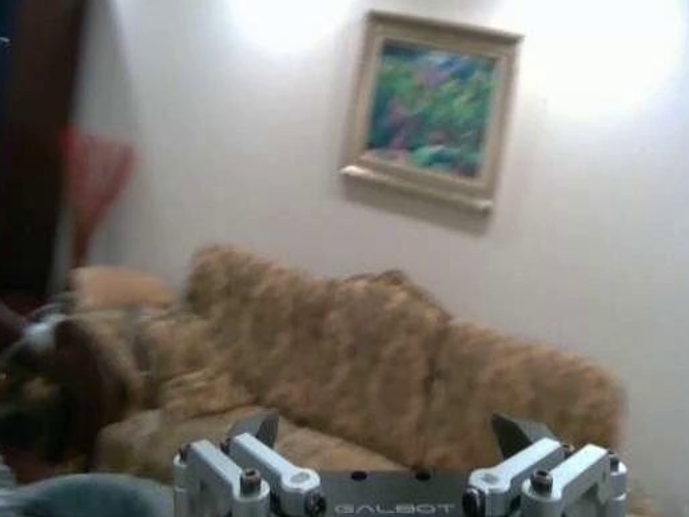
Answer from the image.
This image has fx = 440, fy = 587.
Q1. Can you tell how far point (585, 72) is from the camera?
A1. 2.04 meters

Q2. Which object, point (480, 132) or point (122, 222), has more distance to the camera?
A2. point (122, 222)

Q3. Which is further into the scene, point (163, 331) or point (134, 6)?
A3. point (134, 6)

